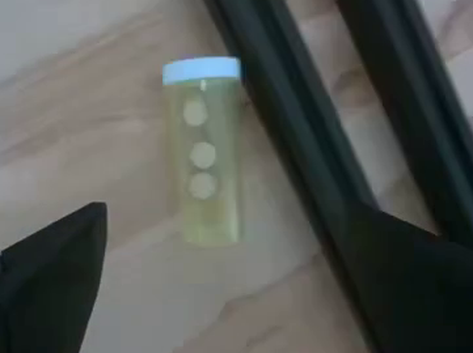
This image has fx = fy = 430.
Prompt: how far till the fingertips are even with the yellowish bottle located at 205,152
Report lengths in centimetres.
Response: 5.7 centimetres

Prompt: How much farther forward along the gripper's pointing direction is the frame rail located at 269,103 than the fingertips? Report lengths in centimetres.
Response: 6.1 centimetres

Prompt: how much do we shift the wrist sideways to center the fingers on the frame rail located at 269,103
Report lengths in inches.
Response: 0.8 inches to the right

